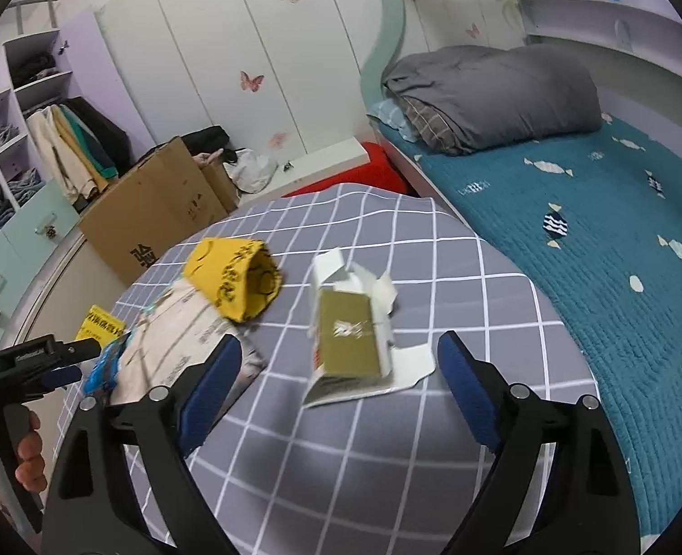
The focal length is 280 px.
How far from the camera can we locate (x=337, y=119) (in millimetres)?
1278

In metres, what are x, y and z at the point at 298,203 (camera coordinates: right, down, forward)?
(-0.050, -0.086, 0.316)

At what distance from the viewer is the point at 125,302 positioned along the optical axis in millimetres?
320

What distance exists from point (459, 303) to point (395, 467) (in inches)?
3.97

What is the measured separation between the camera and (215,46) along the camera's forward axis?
88.9cm

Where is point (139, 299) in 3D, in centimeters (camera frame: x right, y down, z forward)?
(-27.5, 3.5, 30.8)

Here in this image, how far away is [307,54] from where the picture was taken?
101.2 centimetres

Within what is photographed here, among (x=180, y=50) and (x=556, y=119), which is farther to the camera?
(x=180, y=50)

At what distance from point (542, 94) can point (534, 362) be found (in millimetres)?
1009

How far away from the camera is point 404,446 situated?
0.116 m

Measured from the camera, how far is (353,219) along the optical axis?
0.254m

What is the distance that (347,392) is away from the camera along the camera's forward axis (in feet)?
0.462

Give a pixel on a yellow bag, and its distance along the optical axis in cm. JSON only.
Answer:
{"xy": [233, 279], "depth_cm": 19.0}

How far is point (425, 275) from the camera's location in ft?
0.600

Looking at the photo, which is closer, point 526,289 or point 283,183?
point 526,289

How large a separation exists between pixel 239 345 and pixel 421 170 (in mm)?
920

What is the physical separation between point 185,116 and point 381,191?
139.1cm

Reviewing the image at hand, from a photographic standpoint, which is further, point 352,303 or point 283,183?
point 283,183
